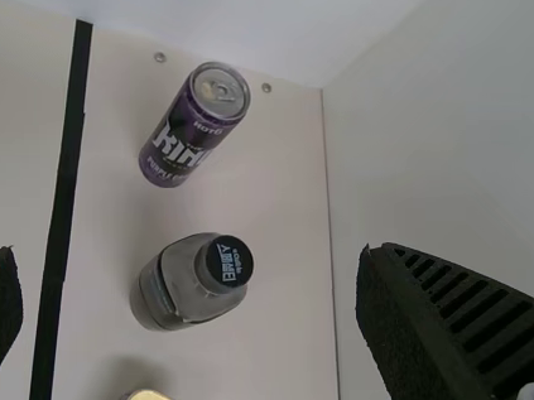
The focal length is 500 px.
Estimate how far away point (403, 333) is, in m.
0.089
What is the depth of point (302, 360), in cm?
54.0
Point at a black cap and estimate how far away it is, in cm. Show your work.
Position in the image: (230, 263)
Edges: (206, 253), (252, 269)
Span in pixels = sqrt((252 - 206)^2 + (269 - 253)^2) = 49 px
True span: about 3.6 cm
Distance = focal length * true span / span in pixels = 500 * 3.6 / 49 = 36.7 cm
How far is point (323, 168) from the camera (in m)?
0.633
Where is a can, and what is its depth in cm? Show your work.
Position in the image: (213, 99)
Edges: (168, 109), (218, 142)
Span in pixels = sqrt((218 - 168)^2 + (142 - 109)^2) = 60 px
True span: about 5.3 cm
Distance = focal length * true span / span in pixels = 500 * 5.3 / 60 = 44.2 cm
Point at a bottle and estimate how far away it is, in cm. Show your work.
Position in the image: (200, 275)
Edges: (172, 244), (210, 319)
Span in pixels = sqrt((210 - 172)^2 + (319 - 244)^2) = 84 px
True span: about 6.4 cm
Distance = focal length * true span / span in pixels = 500 * 6.4 / 84 = 38.1 cm
